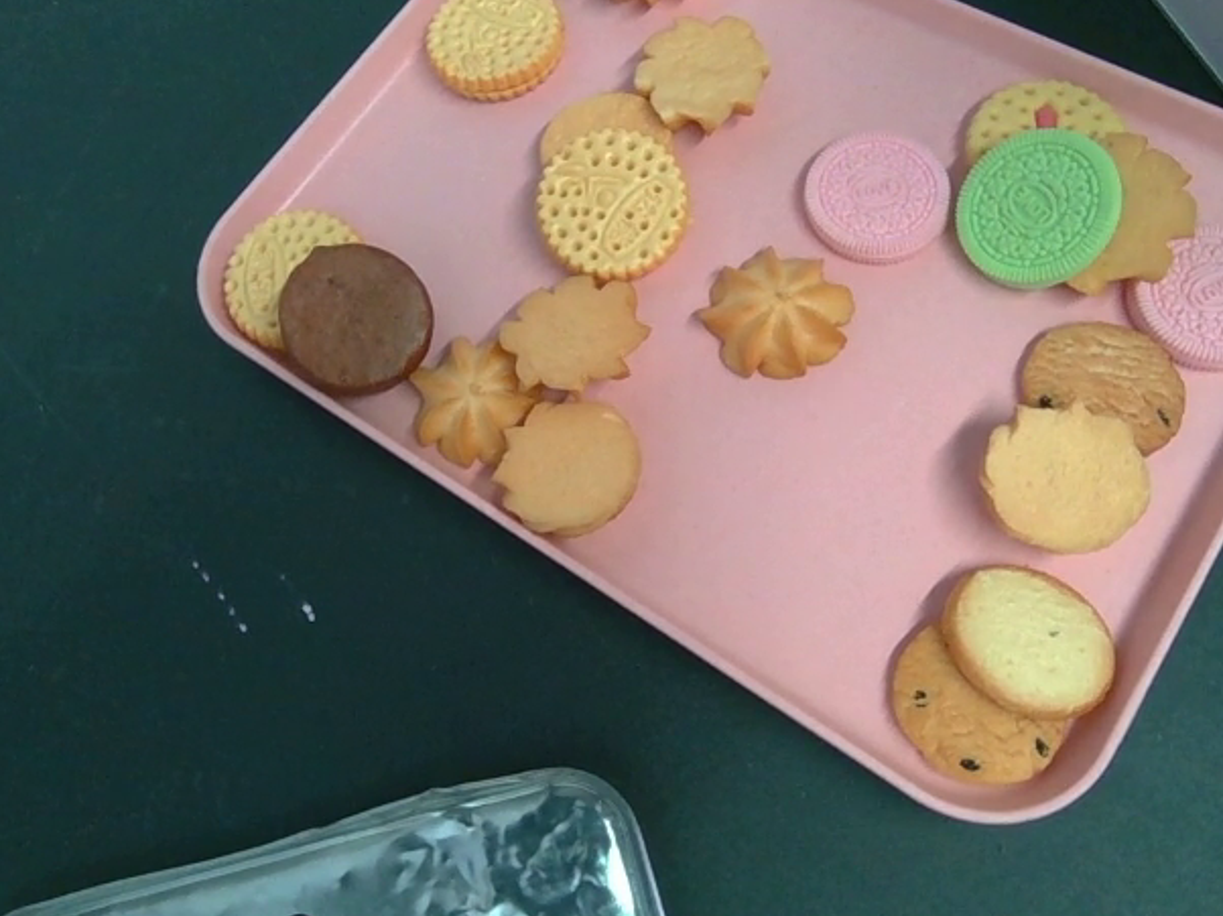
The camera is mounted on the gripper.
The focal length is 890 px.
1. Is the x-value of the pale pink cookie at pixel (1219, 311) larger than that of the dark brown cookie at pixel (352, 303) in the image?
Yes
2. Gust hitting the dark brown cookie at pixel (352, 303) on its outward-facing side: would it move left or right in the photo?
Right
